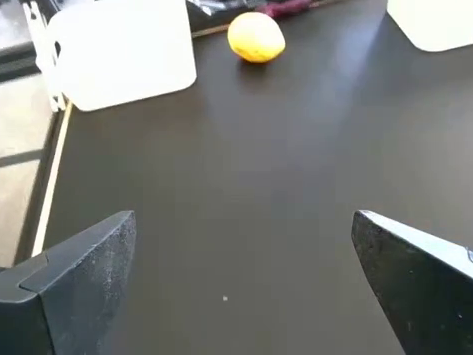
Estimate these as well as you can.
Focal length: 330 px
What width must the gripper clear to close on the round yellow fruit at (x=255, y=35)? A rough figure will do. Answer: 7 cm
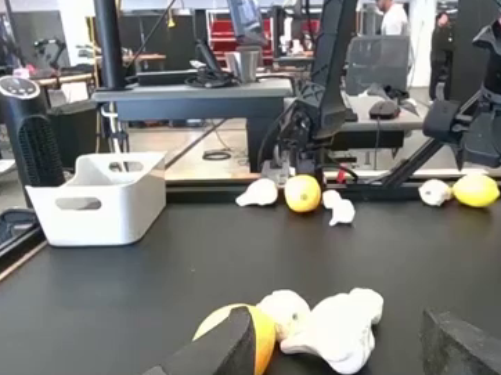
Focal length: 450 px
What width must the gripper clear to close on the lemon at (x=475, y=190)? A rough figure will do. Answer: 6 cm
